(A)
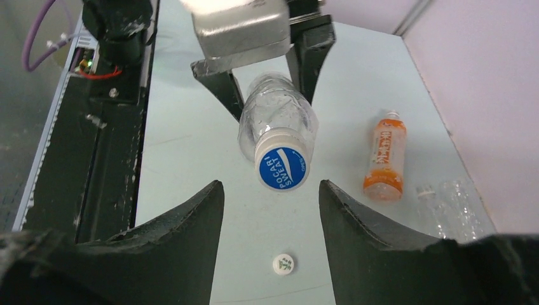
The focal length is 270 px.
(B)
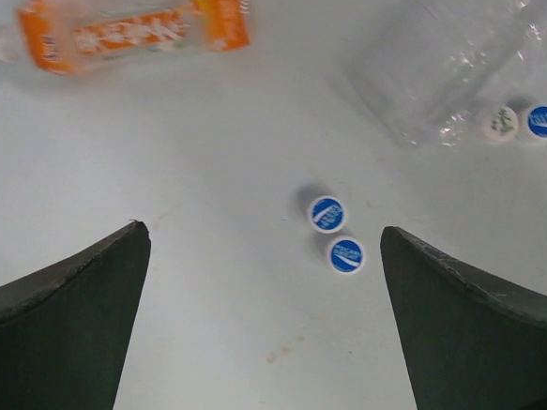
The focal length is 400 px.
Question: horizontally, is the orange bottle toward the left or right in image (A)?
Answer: right

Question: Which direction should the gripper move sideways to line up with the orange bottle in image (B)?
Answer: left

